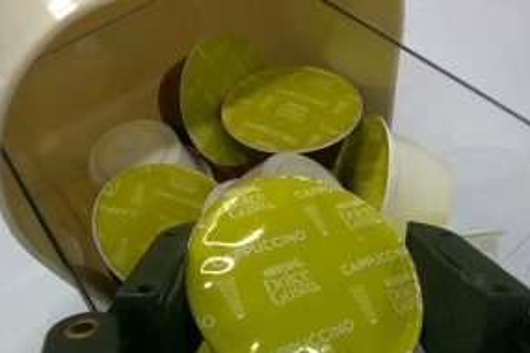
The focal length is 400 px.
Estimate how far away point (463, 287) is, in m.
0.08
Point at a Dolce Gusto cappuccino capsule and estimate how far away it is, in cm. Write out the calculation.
Pixel: (302, 283)
Edge pixels: (188, 290), (419, 290)
Span in the image = 419 - 188 = 231 px
Physical span: about 4.9 cm
Distance from the camera = focal length * physical span / span in the image = 400 * 4.9 / 231 = 8.5 cm
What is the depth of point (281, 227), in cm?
8.8
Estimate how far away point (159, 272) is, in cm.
7.7
